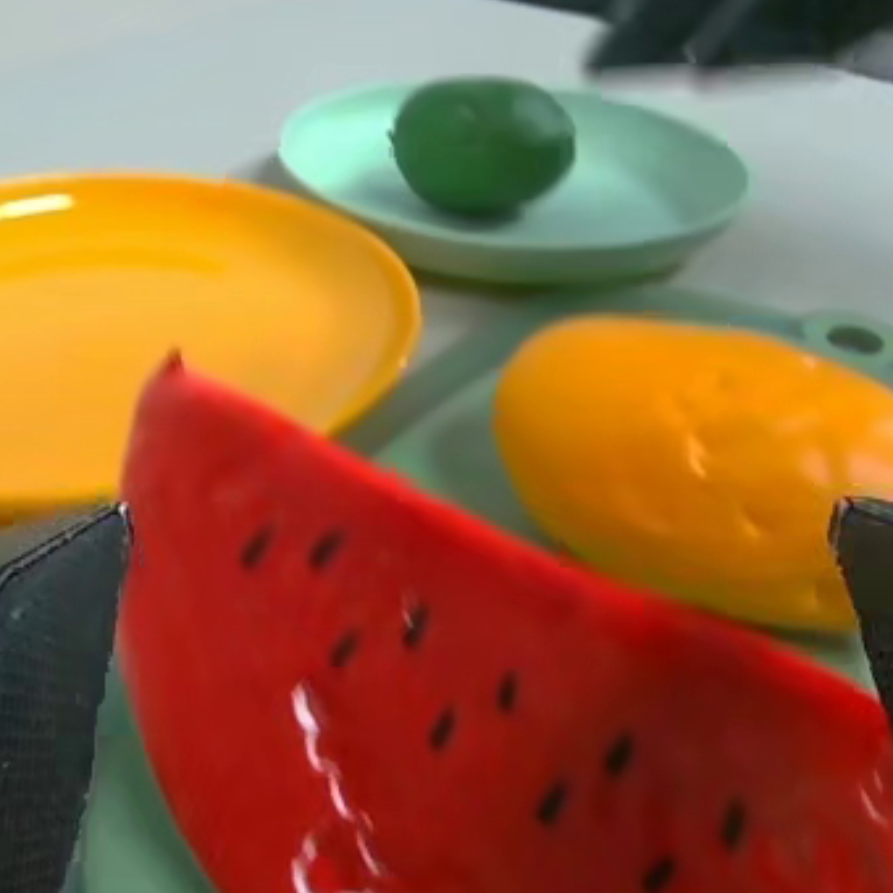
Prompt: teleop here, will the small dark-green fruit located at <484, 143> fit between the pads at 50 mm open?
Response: No

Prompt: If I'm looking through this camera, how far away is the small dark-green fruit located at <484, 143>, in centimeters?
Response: About 38.2 cm

